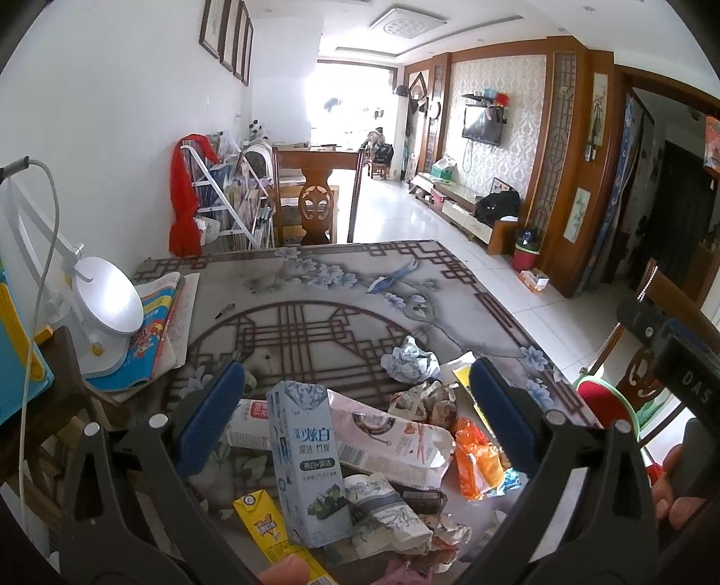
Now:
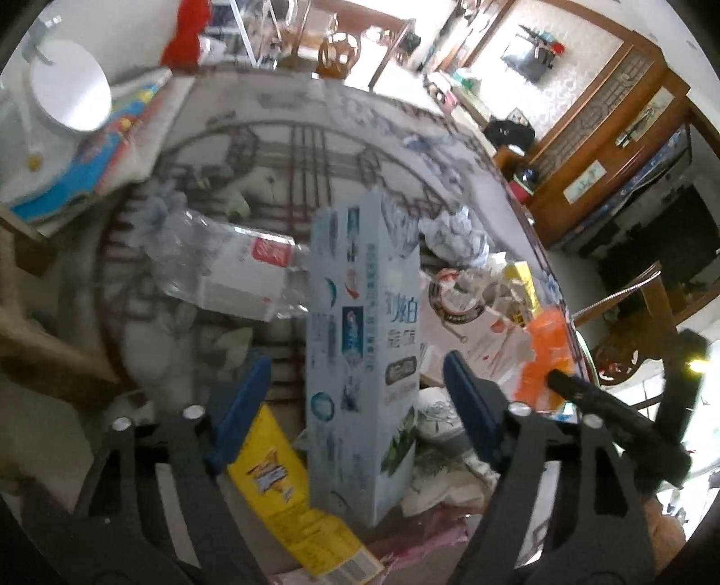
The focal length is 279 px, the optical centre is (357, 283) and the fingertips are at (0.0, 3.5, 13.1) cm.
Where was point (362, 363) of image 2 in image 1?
[288, 462]
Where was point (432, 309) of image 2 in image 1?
[359, 429]
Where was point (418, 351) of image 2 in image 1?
[336, 455]
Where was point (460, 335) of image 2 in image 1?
[384, 440]
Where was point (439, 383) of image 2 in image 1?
[370, 472]
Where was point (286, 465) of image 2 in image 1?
[276, 521]
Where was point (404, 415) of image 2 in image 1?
[327, 488]
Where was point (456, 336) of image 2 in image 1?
[382, 442]
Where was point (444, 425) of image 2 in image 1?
[360, 495]
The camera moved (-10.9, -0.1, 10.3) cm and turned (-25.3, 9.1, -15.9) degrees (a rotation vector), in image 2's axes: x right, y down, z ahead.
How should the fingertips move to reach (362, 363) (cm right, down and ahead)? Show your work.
Same point in image 1: (288, 462)
Lens distortion: too large to triangulate
Estimated depth ~ 9.9 cm
Right of the camera = (x - centre x) * depth / focal length = (362 - 357) * 9.9 / 279 = 0.2 cm
Down from the camera = (y - centre y) * depth / focal length = (363 - 283) * 9.9 / 279 = 2.8 cm
From the fingertips = (right, down, depth) - fingertips = (0.2, 2.8, 9.9) - (0.0, 3.5, 13.1) = (0.2, -0.7, -3.2) cm
If I closed now, would that point be between the fingertips? maybe
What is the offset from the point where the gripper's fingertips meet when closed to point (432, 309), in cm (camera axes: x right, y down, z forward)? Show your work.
Same point in image 1: (359, 429)
Lens distortion: significant, but it mostly cancels in the depth
Corrected for the turn = (359, 429) rotated by (25.3, -9.1, 15.9) degrees = (296, 287)
Disparity in x = 296 - 432 = -136 px
Pixels from centre = 296 - 357 = -61 px
Depth = (focal length * move right - pixels from centre * move ahead) / disparity = (279 * (-10.9) - (-61) * 10.3) / (-136) = (-3041.1 - (-628.3)) / (-136) = -2412.8 / (-136) = 17.7 cm
Right of the camera ~ 4.9 cm
Down from the camera ~ 1.7 cm
From the fingertips = (right, down, depth) - fingertips = (4.9, 1.7, 17.7) - (0.0, 3.5, 13.1) = (4.9, -1.8, 4.6) cm
If I closed now, would that point be between the fingertips? no
